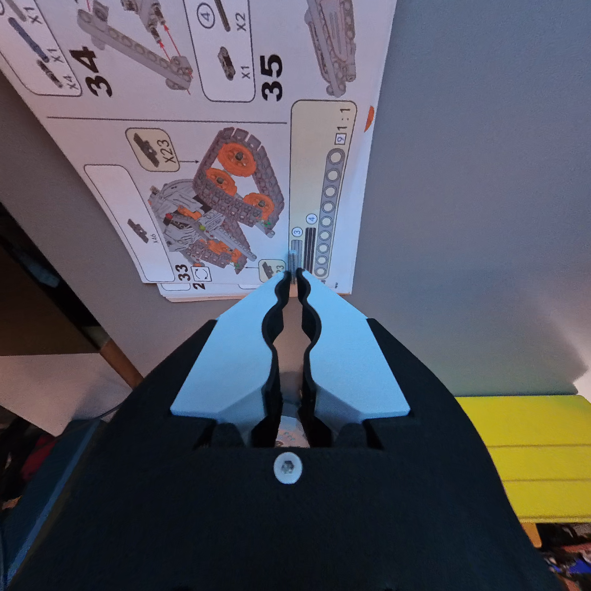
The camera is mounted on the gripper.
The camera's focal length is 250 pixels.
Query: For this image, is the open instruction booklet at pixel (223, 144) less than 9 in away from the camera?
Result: yes
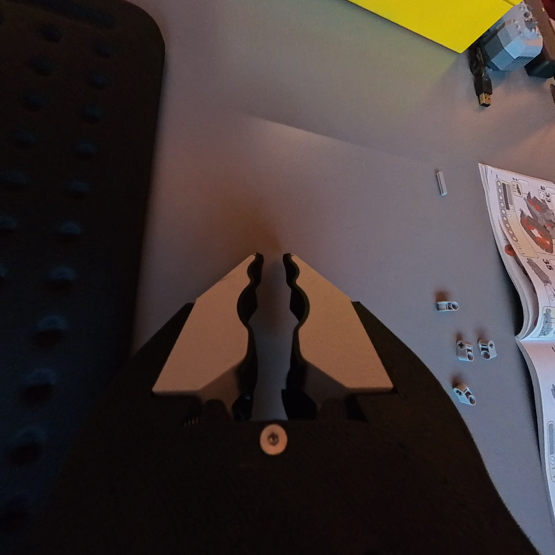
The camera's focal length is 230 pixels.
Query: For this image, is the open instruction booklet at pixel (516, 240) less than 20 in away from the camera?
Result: yes
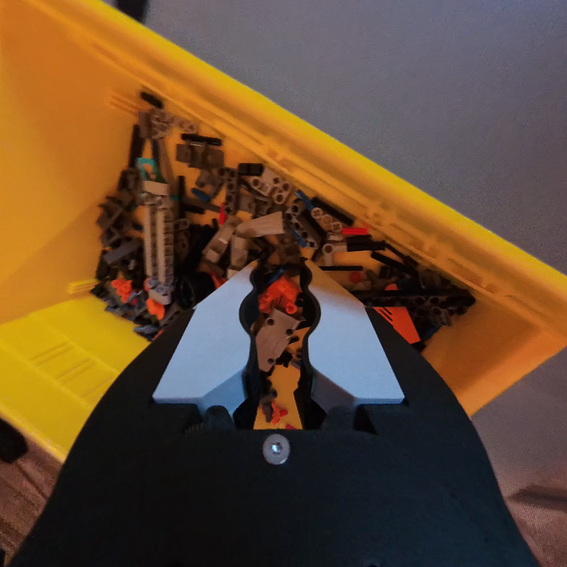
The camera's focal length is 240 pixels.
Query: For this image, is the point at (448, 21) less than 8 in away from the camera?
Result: yes
